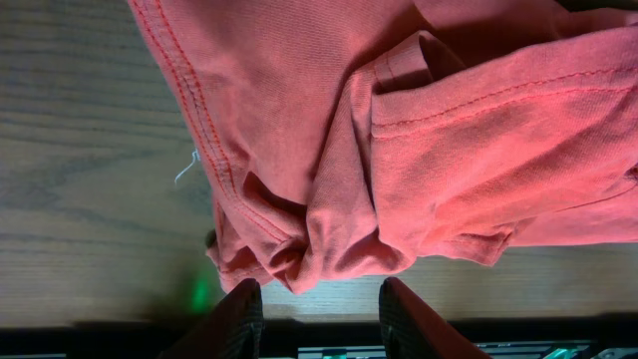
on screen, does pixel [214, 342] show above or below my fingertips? below
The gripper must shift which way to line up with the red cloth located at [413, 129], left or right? right
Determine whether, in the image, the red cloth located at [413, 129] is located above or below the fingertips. above
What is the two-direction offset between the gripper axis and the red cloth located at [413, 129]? right by 40 mm and up by 31 mm
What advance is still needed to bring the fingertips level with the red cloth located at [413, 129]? around 63 mm
